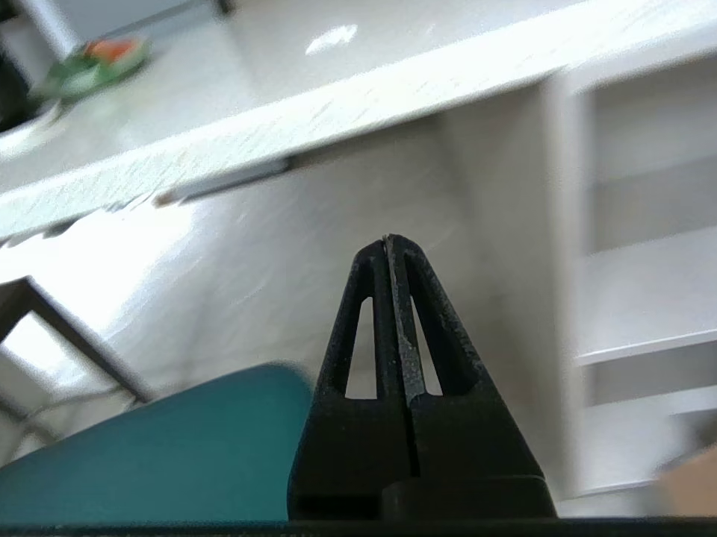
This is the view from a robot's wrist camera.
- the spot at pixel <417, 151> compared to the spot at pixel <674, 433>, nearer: The spot at pixel <674, 433>
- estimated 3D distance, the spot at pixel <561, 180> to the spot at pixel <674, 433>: 61 cm
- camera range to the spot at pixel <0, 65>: 55 cm
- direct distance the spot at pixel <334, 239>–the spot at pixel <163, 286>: 71 cm
